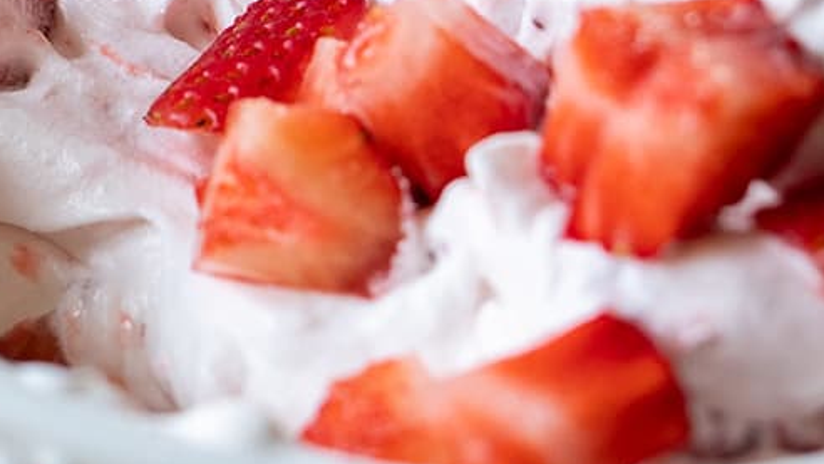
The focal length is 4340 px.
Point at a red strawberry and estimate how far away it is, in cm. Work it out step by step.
Location: (518, 407)
Endpoints: (309, 426), (682, 396)
Size in pixels = √((682 - 309)² + (426 - 396)²) = 374 px
Actual size ≈ 3.0 cm
Distance = focal length · actual size / size in pixels = 4340 · 3.0 / 374 = 34.8 cm
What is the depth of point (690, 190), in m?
0.353
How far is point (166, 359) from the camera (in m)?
0.378
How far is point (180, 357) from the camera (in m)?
0.377
